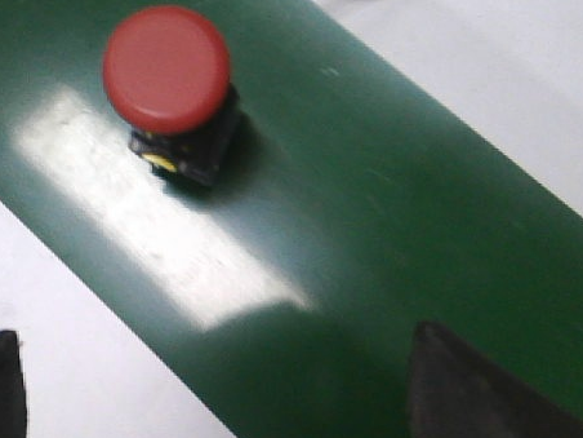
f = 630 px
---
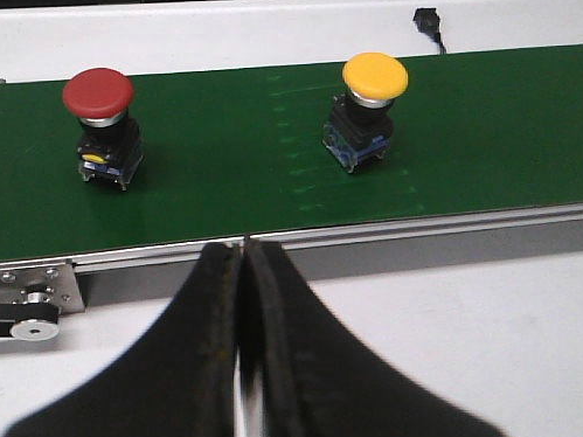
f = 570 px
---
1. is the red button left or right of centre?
Left
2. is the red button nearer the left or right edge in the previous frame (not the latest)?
Left
